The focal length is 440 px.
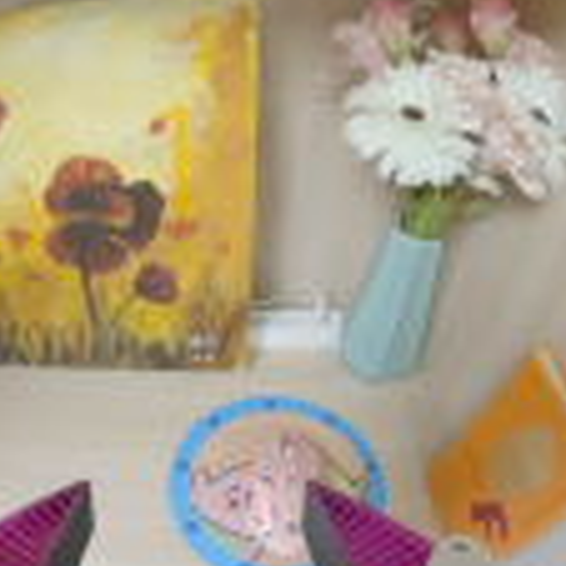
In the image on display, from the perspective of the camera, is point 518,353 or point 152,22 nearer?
point 152,22

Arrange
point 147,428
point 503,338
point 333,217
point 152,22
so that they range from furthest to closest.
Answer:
point 333,217, point 147,428, point 503,338, point 152,22

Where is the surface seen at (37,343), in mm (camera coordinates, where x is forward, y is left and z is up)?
(438, 275, -66)

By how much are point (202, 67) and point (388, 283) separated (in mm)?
266

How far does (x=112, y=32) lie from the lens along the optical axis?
1.045 feet

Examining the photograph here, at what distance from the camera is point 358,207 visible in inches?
20.80

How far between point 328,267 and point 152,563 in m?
0.404

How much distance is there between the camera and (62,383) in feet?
1.473

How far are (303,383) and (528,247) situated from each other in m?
0.296

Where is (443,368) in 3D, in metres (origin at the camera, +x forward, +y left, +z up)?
(0.502, -0.199, -0.097)

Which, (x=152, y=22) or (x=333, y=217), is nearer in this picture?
(x=152, y=22)

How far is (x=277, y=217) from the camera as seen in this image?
52.0 cm

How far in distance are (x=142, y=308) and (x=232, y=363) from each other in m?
0.121

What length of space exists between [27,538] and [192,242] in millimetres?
345

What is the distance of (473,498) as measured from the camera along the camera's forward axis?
34.2 centimetres

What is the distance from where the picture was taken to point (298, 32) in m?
0.392

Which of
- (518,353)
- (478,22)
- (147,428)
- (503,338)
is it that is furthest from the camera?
(147,428)

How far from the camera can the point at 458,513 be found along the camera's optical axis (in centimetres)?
35.6

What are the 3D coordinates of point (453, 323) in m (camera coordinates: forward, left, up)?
(0.488, -0.203, -0.042)

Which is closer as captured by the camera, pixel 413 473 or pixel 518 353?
pixel 518 353

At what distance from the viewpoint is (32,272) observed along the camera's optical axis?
403mm

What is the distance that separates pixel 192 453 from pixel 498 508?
0.993ft

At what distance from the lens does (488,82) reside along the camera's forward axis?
0.903 feet
